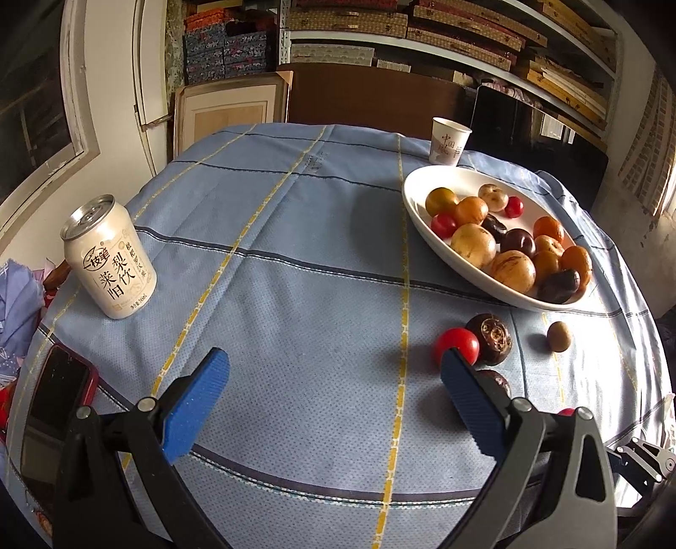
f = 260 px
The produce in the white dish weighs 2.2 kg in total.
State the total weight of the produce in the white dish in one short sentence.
The produce in the white dish weighs 2.2 kg in total.

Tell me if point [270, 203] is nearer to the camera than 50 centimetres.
yes

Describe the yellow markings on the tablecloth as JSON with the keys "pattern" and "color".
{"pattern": "broken stripes", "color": "yellow"}

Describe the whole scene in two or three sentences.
A table with a blue striped cloth stands in a cluttered room, with shelves of stacked boxes behind it. A can stands on the left, while a white dish of mixed produce and a cup are on the right, with a few more pieces of produce lying on the cloth. The dark arms of a gripper with blue pads reach in from the bottom.

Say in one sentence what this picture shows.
A two-fingered gripper reaches over a cloth-covered table holding a drink can, a phone, a cup and a white dish of fruit and vegetables.

